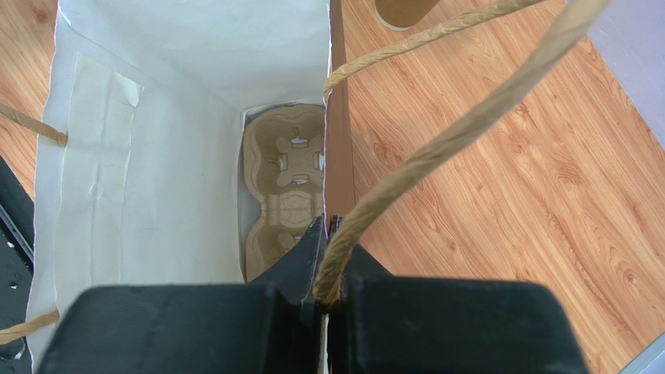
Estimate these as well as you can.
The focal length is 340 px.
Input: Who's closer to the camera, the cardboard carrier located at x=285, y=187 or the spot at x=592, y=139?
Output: The cardboard carrier located at x=285, y=187, by the look of it.
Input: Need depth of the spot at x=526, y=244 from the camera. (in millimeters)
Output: 432 millimeters or so.
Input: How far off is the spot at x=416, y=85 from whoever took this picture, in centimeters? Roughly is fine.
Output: It's roughly 43 centimeters from the lens.
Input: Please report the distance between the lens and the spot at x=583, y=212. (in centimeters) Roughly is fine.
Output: It's about 44 centimeters away.
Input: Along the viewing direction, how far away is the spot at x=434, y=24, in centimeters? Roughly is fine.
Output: The depth is 44 centimeters.
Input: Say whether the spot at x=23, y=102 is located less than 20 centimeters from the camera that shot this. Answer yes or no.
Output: no
